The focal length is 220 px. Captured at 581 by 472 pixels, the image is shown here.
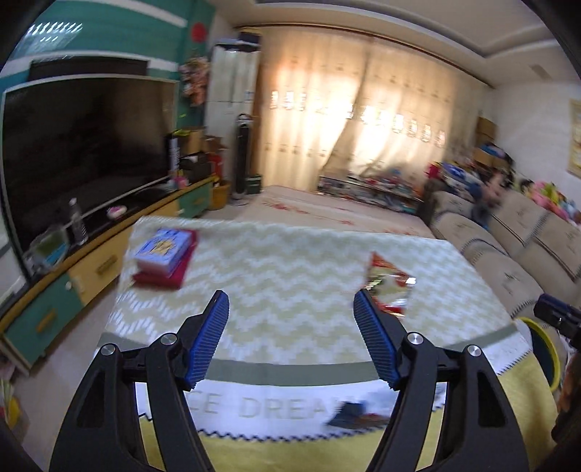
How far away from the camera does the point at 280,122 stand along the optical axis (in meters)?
2.49

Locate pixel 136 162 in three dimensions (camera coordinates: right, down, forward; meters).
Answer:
(-1.110, -0.561, 1.289)

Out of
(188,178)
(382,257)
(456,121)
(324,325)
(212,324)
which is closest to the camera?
(212,324)

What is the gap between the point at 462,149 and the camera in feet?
6.86

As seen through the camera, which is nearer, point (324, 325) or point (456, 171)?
point (324, 325)

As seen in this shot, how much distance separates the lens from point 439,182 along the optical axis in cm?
199.9

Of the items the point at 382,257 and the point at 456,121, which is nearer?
the point at 382,257

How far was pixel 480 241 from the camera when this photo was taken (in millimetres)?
1225

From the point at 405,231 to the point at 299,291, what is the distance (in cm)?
192.5

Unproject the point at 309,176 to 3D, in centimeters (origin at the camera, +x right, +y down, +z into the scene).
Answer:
(27.1, -80.1, 274.8)

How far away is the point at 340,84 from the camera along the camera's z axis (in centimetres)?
215.0

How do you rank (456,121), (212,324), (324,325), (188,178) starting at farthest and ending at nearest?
(456,121)
(188,178)
(324,325)
(212,324)

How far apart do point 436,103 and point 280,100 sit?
78.11 inches

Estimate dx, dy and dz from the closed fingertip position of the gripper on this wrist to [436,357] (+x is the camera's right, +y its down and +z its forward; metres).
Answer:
(0.051, 0.006, -0.074)

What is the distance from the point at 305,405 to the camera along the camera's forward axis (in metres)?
0.15

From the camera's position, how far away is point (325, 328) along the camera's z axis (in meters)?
0.22

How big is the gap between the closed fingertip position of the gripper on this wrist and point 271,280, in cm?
15.2

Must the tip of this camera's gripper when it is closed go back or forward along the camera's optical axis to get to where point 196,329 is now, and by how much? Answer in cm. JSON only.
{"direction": "back", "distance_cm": 5.3}

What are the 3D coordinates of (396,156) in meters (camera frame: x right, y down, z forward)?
(1.353, -1.040, 2.437)

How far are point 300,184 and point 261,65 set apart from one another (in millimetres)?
1674

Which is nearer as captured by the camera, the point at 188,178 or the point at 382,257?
the point at 382,257

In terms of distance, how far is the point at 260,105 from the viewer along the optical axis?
2399mm

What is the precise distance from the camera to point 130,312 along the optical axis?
0.631ft

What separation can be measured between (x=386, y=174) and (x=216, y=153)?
2023 mm

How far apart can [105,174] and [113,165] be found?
8.5 cm

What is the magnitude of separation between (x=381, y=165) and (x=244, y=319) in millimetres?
2802

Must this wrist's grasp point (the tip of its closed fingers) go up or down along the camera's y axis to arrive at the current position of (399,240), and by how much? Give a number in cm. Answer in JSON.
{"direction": "up", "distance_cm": 3.4}
